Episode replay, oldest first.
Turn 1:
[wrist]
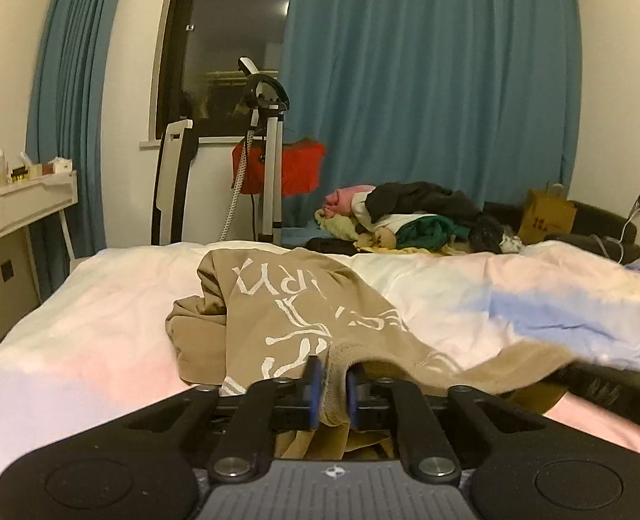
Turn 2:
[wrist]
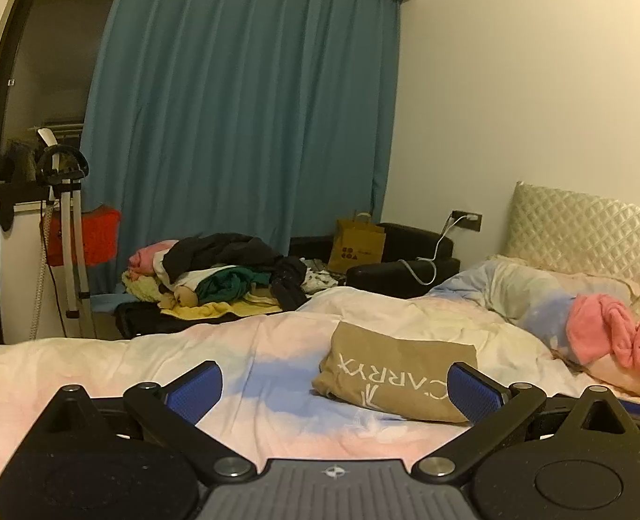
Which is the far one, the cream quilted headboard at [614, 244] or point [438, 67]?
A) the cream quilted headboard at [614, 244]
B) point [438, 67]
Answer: B
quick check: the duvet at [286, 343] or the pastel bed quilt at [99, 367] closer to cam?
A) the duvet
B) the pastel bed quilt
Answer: B
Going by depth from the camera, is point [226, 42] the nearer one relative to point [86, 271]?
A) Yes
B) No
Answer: B
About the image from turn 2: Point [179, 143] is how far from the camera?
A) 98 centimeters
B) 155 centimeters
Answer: B
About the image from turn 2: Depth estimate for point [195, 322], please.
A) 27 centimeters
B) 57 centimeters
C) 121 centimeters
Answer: C
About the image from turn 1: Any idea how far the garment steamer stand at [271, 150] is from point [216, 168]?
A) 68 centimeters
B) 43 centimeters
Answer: A
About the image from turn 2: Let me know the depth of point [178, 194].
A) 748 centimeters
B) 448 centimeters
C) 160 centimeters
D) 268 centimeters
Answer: C
